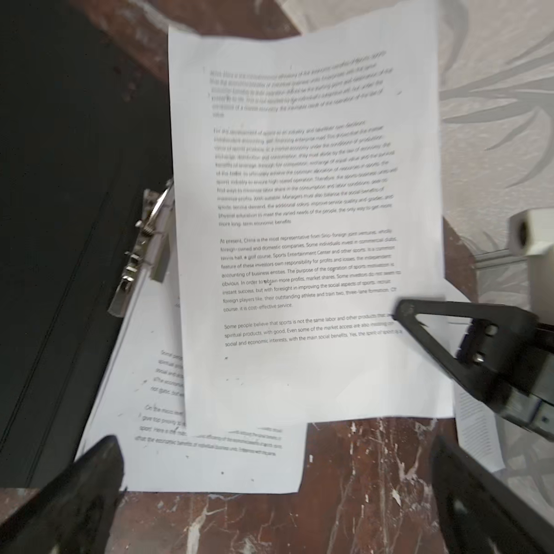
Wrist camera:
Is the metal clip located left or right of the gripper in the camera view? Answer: left
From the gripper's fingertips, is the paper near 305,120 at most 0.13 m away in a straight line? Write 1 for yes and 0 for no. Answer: 0
